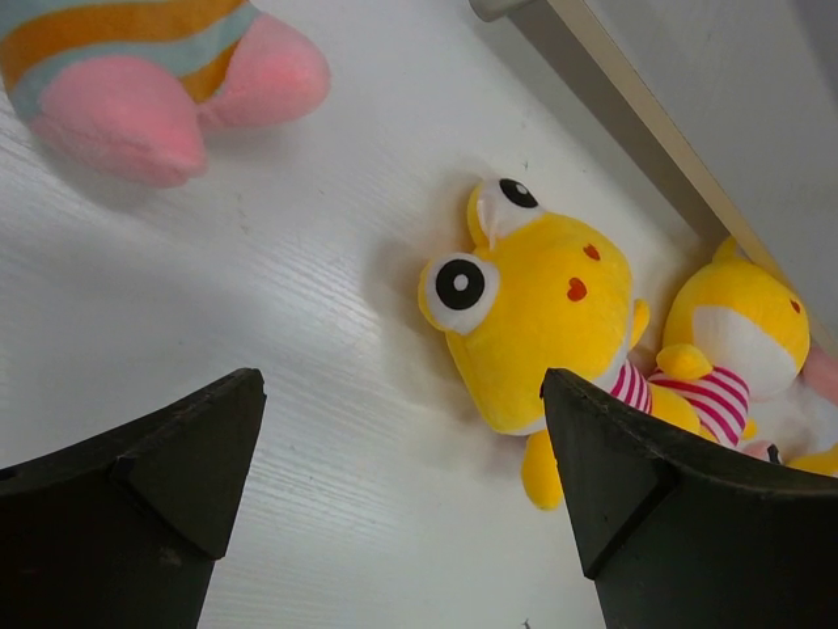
Does the direction the gripper faces take it within 4.9 centimetres of the orange-and-teal striped pink toy? (Y/N)
N
